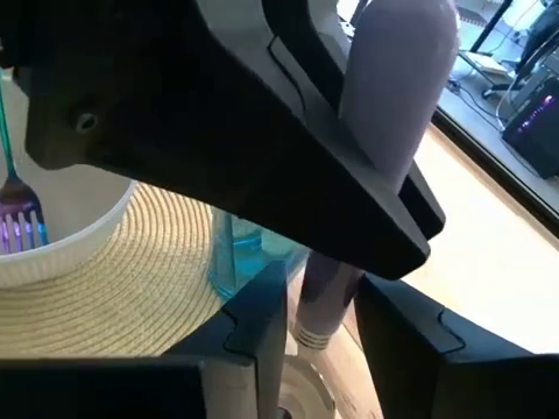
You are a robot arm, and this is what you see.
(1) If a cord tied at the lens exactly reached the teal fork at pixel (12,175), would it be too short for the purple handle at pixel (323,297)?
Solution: No.
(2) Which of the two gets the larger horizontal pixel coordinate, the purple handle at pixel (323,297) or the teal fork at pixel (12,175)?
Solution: The purple handle.
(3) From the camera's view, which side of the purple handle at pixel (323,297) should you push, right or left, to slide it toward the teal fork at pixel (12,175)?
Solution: Right.
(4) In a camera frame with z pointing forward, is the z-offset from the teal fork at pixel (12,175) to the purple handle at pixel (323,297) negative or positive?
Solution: Negative.
